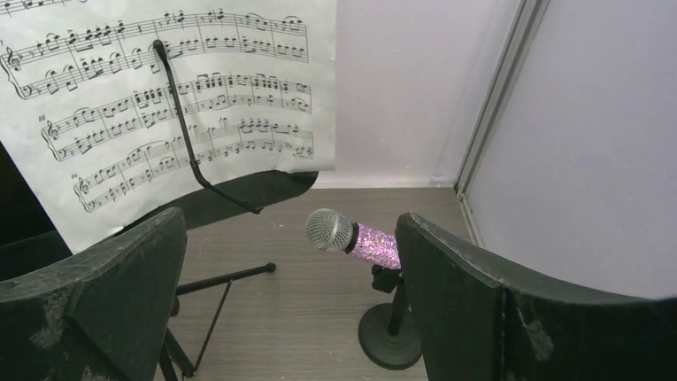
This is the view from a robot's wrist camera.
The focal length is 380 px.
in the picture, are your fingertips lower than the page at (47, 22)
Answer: Yes.
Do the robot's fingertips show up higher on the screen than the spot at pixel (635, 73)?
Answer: No.
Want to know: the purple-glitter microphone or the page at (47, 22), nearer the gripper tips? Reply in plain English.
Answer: If you compare the purple-glitter microphone and the page at (47, 22), the one nearest the gripper jaws is the page.
